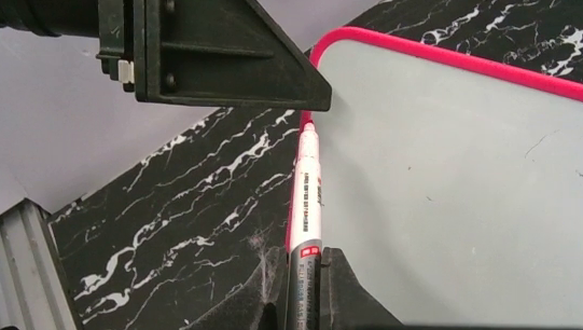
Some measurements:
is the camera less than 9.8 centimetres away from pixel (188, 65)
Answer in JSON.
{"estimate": false}

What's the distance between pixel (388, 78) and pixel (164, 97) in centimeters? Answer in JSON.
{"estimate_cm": 10.6}

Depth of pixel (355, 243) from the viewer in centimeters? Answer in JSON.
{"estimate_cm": 26.8}

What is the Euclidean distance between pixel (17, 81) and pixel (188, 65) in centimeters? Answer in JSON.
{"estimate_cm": 39.7}

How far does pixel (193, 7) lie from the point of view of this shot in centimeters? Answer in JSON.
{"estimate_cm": 20.9}

